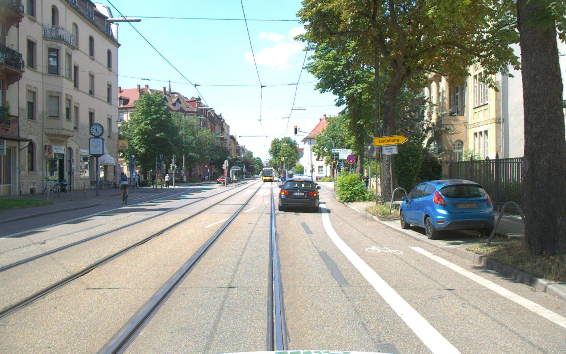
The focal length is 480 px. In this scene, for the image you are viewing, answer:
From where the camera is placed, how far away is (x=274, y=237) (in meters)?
12.2

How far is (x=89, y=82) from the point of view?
44.9 metres

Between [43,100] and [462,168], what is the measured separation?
2974cm

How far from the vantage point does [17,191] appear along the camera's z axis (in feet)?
105

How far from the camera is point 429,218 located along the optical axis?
12.7m

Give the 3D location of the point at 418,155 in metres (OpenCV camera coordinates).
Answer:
(8.53, -1.17, 31.12)

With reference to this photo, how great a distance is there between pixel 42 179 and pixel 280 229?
28.1 m

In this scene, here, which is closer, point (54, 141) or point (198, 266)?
point (198, 266)

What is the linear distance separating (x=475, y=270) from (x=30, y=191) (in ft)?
109

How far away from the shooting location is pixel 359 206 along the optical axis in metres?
25.2

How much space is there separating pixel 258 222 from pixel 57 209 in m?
12.0

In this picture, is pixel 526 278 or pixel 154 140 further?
pixel 154 140

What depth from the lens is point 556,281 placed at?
6818mm

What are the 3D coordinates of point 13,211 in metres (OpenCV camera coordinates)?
(-11.45, 1.51, 19.89)

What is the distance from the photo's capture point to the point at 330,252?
9.62 metres

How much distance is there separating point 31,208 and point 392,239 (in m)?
17.7

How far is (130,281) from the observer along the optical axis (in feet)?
22.7

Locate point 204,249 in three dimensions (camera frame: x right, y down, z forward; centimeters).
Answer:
(-173, 148, 990)

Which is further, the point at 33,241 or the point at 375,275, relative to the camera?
the point at 33,241

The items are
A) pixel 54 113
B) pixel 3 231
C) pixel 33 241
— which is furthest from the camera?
pixel 54 113

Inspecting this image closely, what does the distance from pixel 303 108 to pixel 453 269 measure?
152ft

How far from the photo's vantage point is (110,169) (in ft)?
165

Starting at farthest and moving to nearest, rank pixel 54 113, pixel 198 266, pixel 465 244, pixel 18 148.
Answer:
pixel 54 113 → pixel 18 148 → pixel 465 244 → pixel 198 266
